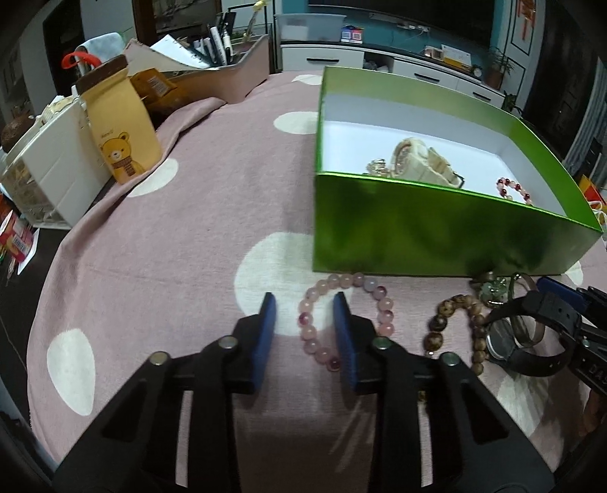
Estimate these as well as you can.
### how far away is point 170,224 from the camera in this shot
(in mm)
164 millimetres.

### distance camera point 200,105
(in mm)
265 millimetres.

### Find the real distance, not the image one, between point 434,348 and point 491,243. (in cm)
6.8 centimetres.

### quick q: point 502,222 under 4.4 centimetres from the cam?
No.

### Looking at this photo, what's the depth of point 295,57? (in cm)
129.8 centimetres.

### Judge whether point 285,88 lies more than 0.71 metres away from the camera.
No.

